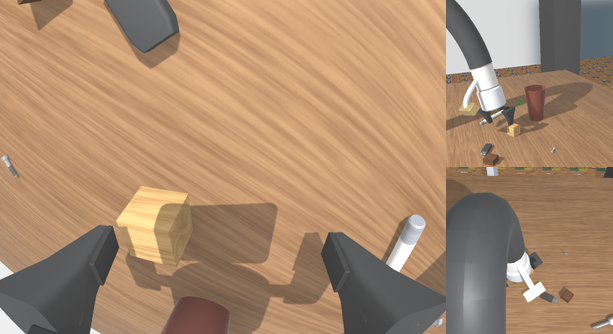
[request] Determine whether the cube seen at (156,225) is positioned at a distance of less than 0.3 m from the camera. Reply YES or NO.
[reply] YES.
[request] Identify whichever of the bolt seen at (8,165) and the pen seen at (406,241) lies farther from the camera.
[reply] The bolt, by depth.
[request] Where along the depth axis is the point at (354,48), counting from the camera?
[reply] Somewhere near 0.075 m.
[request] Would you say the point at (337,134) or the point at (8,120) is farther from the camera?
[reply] It's the point at (8,120).
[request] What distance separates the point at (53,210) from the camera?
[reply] Estimated at 0.179 m.
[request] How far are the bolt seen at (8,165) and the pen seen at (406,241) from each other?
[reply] That's roughly 0.274 m.
